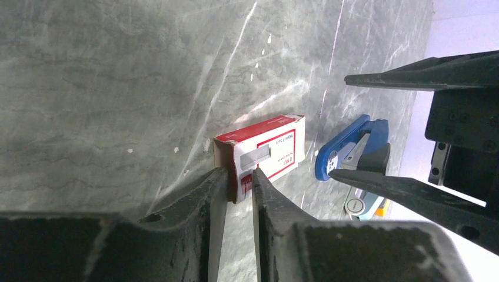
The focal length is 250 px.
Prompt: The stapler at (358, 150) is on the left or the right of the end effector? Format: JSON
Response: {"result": "right"}

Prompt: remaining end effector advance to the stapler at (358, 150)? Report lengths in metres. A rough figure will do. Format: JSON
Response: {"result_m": 0.10}

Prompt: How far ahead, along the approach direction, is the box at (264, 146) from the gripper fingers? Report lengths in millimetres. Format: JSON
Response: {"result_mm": 16}

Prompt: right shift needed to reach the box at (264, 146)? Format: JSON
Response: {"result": true}

